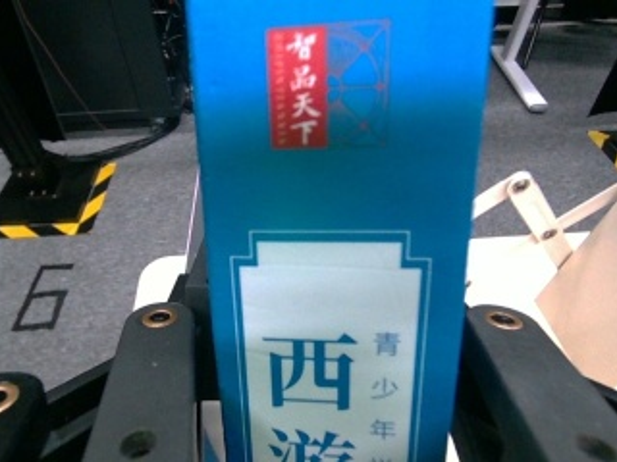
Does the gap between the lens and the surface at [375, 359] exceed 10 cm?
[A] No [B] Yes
A
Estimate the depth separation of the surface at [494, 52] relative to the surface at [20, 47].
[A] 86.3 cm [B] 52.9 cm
A
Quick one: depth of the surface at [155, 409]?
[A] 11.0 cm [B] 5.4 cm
B
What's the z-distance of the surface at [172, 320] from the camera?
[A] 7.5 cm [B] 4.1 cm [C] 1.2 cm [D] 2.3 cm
A
